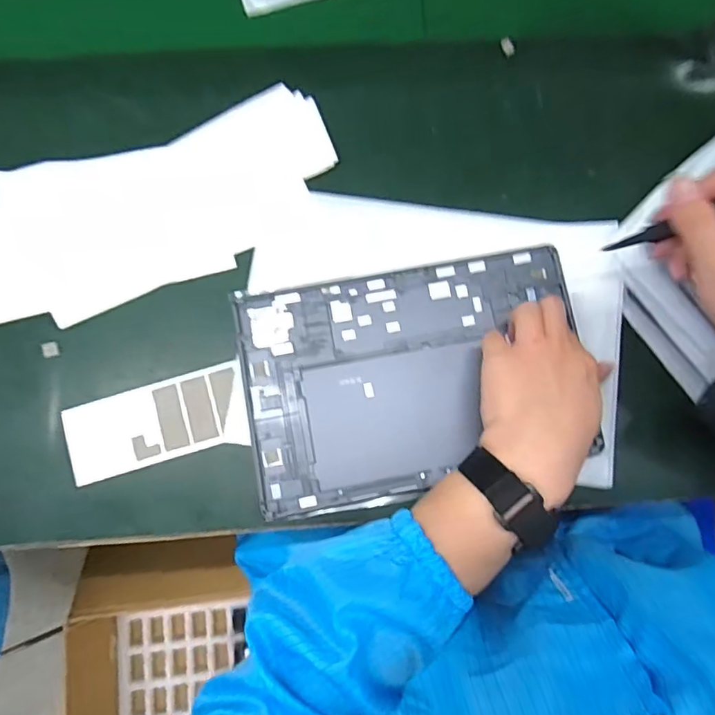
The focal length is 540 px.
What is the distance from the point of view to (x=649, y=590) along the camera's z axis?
0.823 ft

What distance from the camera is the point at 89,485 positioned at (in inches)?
16.38

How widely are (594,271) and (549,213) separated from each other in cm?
6.3

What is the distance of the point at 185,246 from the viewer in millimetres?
447

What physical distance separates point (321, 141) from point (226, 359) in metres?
0.19

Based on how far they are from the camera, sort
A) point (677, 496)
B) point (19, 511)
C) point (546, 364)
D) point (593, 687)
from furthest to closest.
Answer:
point (19, 511) > point (677, 496) > point (546, 364) > point (593, 687)

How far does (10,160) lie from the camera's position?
1.545 ft

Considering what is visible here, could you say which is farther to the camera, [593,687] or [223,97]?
[223,97]

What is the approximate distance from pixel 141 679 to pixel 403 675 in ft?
2.79

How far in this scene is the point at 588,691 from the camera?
0.23m

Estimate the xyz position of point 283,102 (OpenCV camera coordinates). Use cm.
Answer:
(-5.9, -21.0, 46.1)

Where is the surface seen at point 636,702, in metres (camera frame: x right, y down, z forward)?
(0.117, 0.145, 0.211)

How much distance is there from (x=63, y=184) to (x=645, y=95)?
0.48m

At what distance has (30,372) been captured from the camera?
437 millimetres

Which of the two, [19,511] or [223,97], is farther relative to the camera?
[223,97]

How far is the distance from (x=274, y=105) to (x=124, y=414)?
0.904 ft

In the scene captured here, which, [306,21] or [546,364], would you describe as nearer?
[546,364]

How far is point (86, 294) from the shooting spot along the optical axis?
446mm

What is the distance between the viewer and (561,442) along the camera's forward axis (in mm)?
300

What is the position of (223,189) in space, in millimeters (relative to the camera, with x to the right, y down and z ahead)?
(-106, -135, 454)

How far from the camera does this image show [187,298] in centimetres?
44.5

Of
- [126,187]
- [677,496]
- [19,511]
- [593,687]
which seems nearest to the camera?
[593,687]

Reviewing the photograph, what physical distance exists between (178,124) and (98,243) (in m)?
0.12
